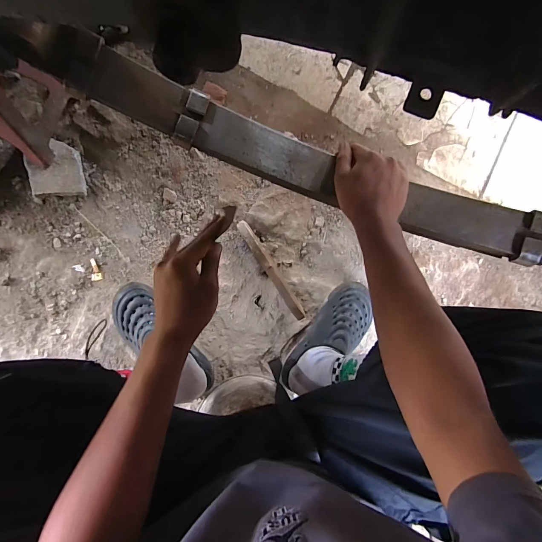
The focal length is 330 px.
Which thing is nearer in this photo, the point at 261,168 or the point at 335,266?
the point at 261,168

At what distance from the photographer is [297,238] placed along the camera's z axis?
0.71 metres

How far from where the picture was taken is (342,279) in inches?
28.60

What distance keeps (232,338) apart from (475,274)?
57.5 cm

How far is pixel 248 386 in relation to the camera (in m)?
0.68

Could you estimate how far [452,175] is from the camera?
0.76m

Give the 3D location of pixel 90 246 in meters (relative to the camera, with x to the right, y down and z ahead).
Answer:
(-0.384, -0.053, 0.699)

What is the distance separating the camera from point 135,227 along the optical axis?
699mm

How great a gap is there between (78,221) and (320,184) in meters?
0.52

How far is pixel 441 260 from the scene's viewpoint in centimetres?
74.0

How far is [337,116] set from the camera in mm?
741

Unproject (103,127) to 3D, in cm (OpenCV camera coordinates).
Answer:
(-34.2, -29.3, 67.3)

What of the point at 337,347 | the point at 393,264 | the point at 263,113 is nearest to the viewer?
the point at 393,264

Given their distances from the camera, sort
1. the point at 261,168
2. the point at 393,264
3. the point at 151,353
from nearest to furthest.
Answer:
the point at 151,353 < the point at 393,264 < the point at 261,168

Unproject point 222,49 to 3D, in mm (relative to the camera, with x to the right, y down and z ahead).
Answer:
(-18, -84, 125)

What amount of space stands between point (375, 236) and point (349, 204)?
0.06 metres

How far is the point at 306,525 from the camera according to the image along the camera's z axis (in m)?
0.27

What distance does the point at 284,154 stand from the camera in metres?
0.47

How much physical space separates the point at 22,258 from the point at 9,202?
12.2 centimetres

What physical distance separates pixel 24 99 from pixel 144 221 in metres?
0.33

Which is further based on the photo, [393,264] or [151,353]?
[393,264]

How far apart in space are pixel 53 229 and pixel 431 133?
0.86m
